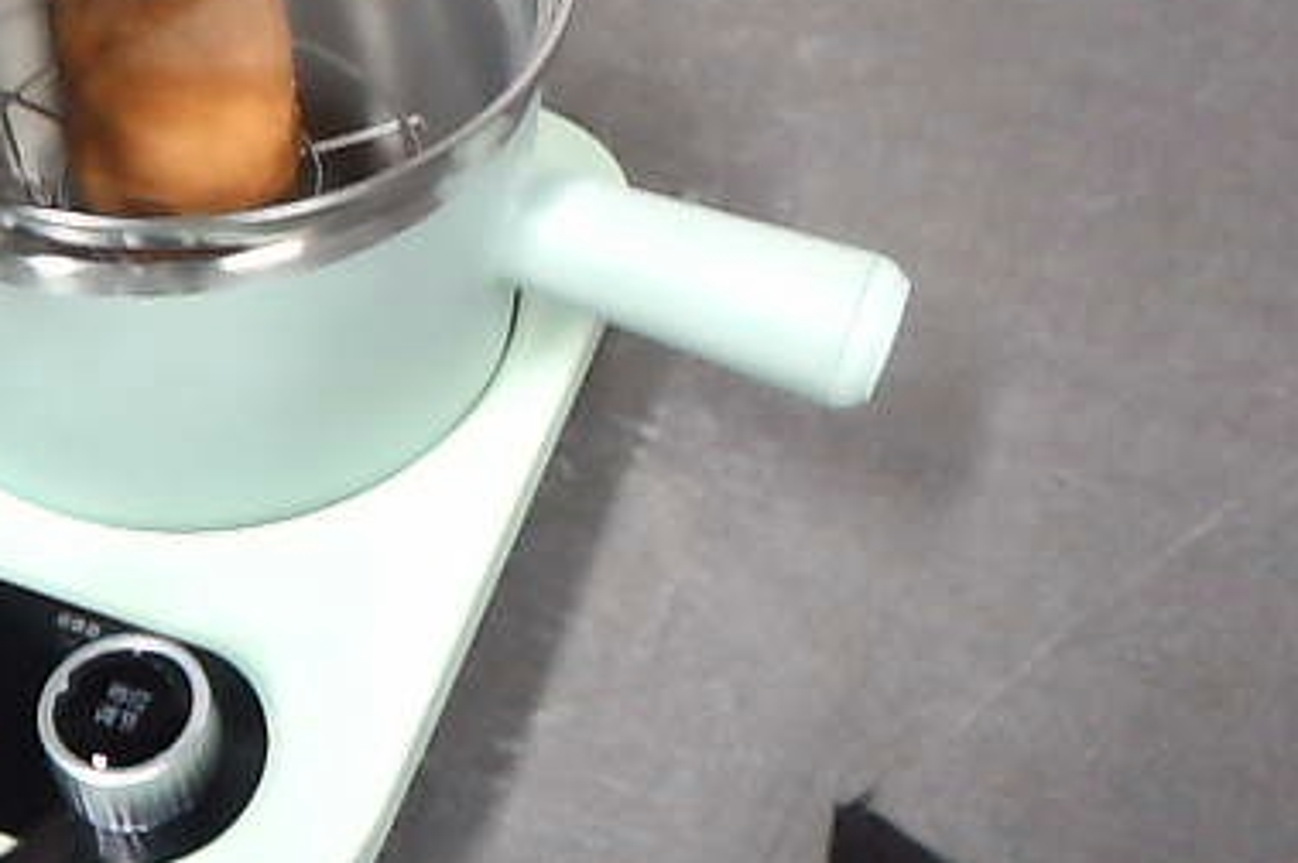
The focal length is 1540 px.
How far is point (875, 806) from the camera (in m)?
0.369
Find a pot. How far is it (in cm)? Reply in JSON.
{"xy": [172, 374], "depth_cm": 29.8}
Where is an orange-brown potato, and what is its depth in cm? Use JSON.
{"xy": [179, 77], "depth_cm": 30.6}
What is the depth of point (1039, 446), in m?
0.433
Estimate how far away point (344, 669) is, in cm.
32.4
